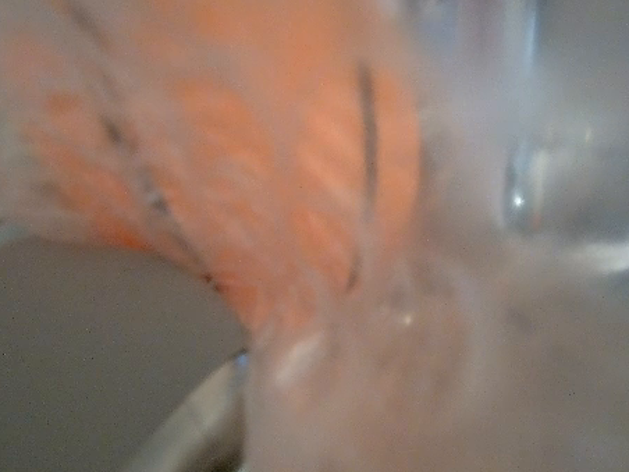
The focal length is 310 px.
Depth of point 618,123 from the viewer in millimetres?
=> 1199
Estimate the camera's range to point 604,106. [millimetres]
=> 1209
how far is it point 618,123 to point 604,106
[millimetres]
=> 91
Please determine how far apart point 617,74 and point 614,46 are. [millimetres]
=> 102
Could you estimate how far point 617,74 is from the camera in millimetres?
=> 1144
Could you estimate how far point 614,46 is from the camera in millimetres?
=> 1115
